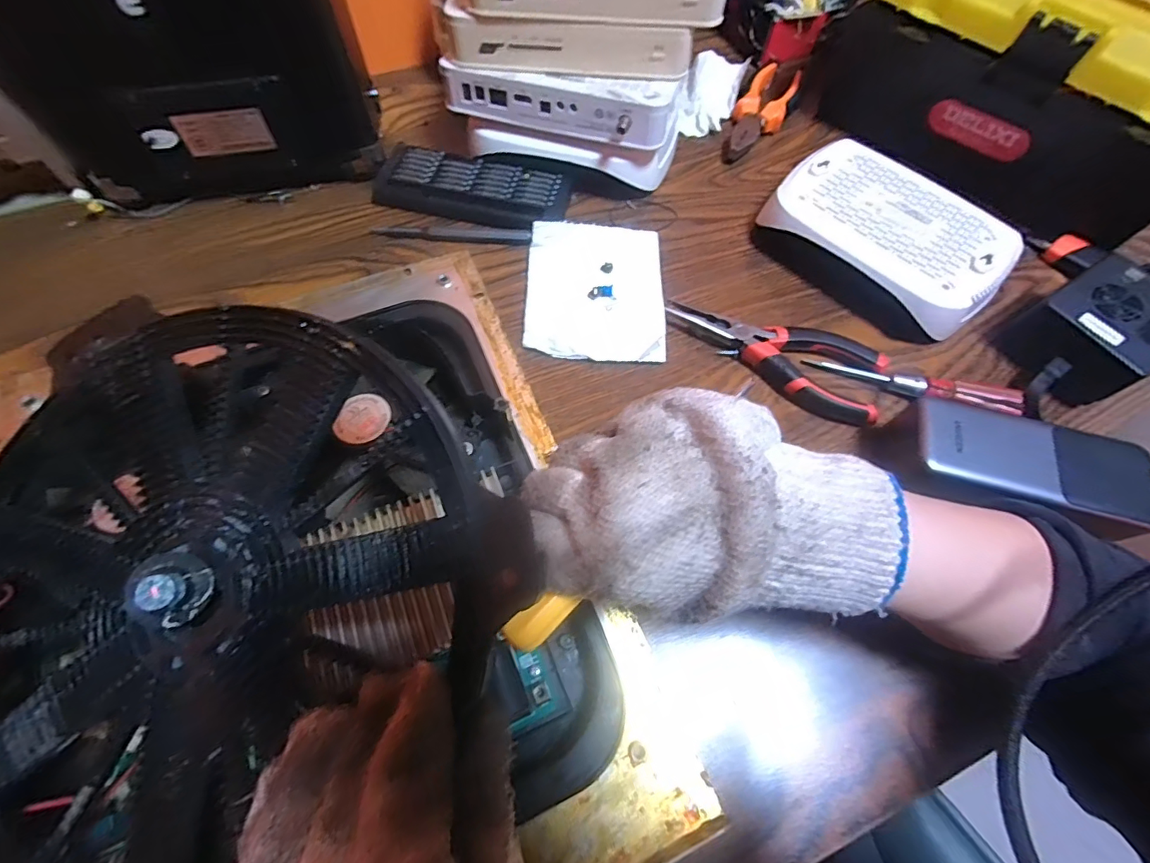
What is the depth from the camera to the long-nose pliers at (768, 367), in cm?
35.8
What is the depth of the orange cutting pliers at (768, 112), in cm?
47.4
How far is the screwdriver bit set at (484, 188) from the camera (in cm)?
42.1
